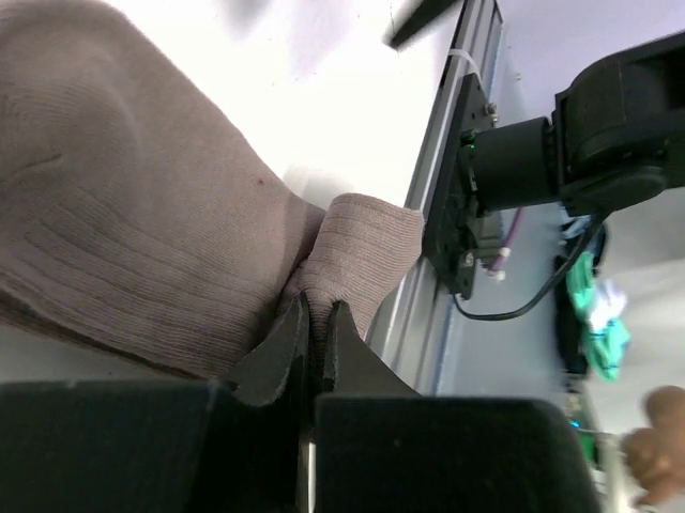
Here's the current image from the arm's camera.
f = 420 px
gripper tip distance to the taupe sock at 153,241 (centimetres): 6.1
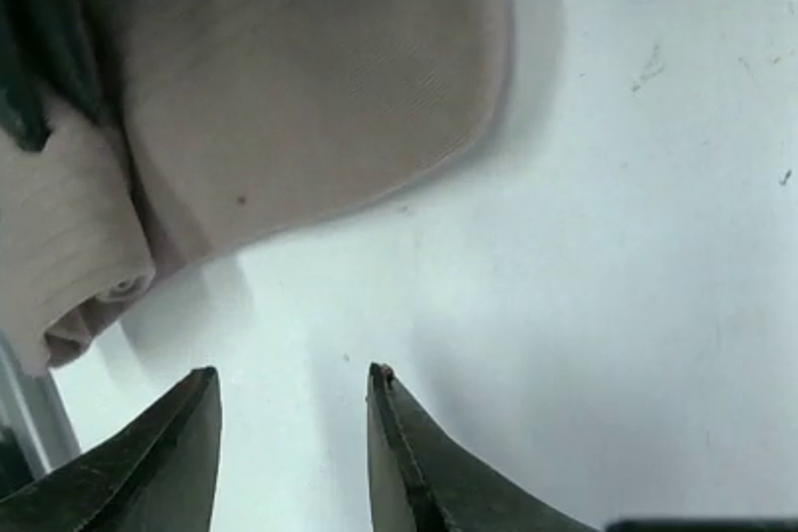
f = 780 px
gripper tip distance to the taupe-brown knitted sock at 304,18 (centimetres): 8.3
